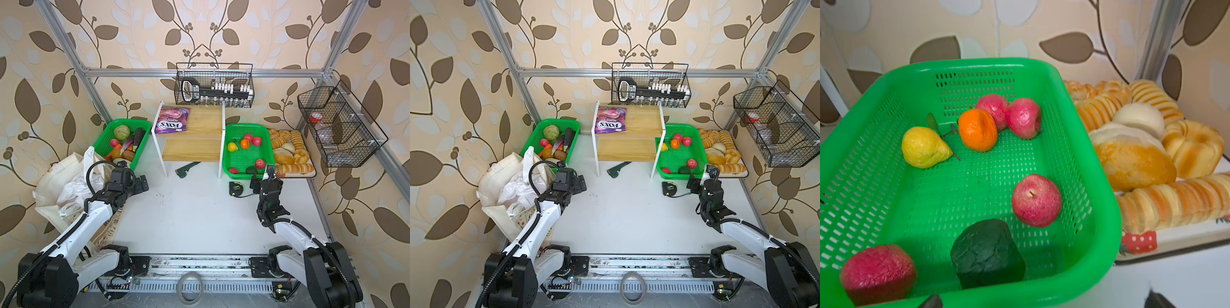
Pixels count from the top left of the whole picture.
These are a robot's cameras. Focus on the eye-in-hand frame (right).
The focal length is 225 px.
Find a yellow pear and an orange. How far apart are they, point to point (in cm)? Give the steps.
Yellow pear: pixel (924, 147), depth ≈ 30.5 cm
Orange: pixel (977, 129), depth ≈ 32.7 cm
Offset in the image plane ≈ 7.2 cm
Depth offset = 32.7 - 30.5 = 2.2 cm
Straight-line distance = √(offset in the image plane² + depth offset²) = √(7.2² + 2.2²) = 7.5 cm
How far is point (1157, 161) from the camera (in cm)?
28.6
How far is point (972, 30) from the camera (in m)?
0.399
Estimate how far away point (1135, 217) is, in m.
0.256
